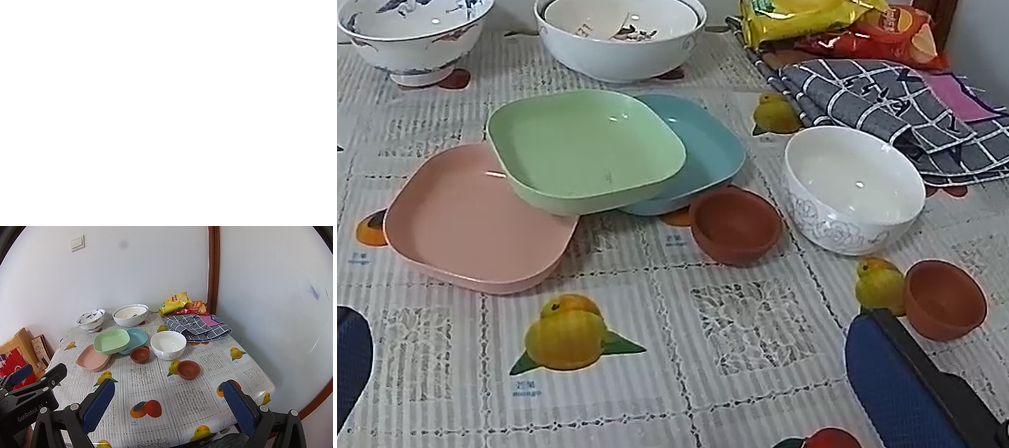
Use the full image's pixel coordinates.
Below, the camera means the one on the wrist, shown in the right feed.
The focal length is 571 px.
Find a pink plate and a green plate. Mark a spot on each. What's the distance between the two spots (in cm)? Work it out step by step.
Pink plate: pixel (473, 234), depth ≈ 42.5 cm
Green plate: pixel (589, 151), depth ≈ 46.7 cm
Offset in the image plane ≈ 10.8 cm
Depth offset = 46.7 − 42.5 = 4.2 cm
Distance = √(offset in the image plane² + depth offset²) = √(10.8² + 4.2²) = 11.6 cm
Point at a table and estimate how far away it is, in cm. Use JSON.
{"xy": [436, 442], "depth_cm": 29.1}
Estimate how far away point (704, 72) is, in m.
0.655
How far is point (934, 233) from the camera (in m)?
0.450
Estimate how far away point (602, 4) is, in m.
0.702
